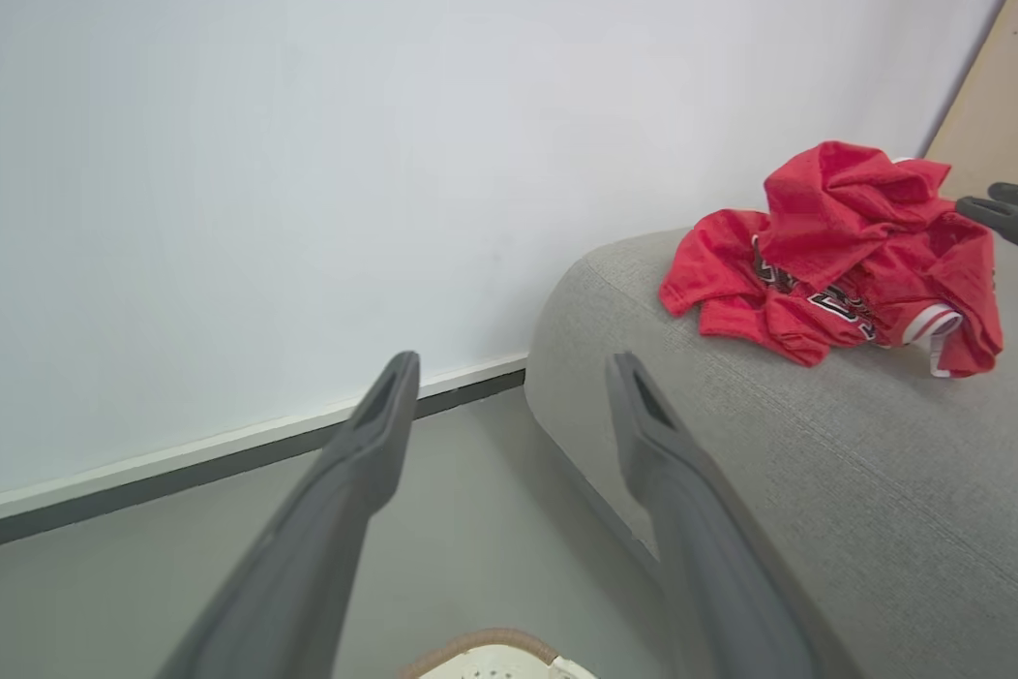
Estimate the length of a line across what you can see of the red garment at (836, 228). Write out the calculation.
True size ≈ 17.2 cm
Edges: (828, 349), (843, 144)
Size in the image = √((843 - 828)² + (349 - 144)²) = 206 px
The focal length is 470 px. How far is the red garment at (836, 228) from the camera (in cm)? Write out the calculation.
Depth = focal length × true size / size in the image = 470 × 17.2 / 206 = 39.2 cm
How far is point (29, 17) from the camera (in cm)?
30.1
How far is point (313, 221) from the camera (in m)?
0.490
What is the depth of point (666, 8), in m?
0.576
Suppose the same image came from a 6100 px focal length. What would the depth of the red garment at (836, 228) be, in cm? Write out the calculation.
Depth = focal length × true size / size in the image = 6100 × 17.2 / 206 = 509.3 cm
